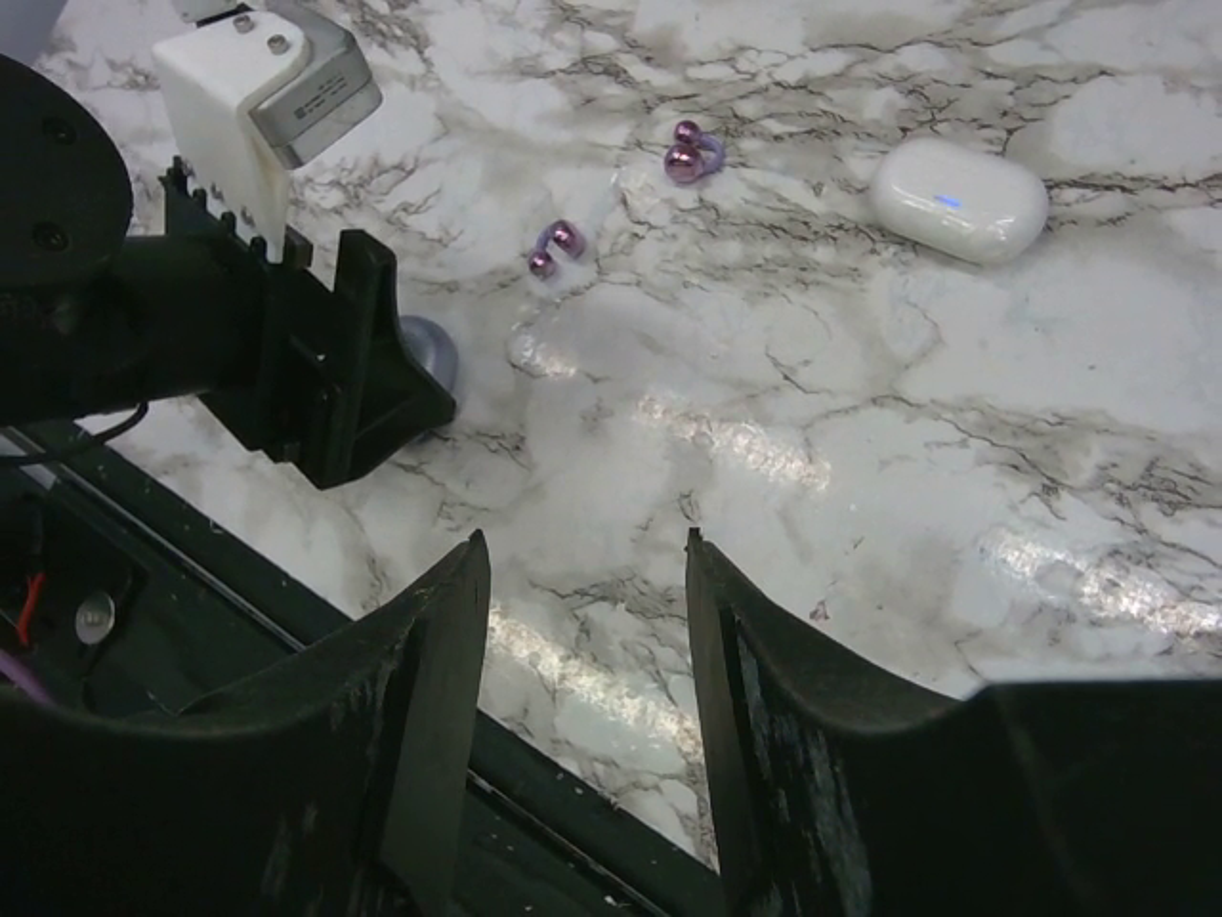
**Out of the charging case and the glossy purple earbud at (684, 163), which one is the farther away? Format: JSON**
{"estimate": "glossy purple earbud"}

**How long is it, the charging case (mm)? Format: JSON**
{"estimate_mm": 66}

**How much jaw opening does the charging case require (mm)? Format: JSON**
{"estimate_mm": 39}

**For my lab report, what is the width of the glossy purple earbud at (684, 163) (mm)? Format: JSON**
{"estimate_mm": 26}

**So how far is the glossy purple earbud at (684, 163) from the charging case at (965, 201) (mm)? Format: JSON**
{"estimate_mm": 123}

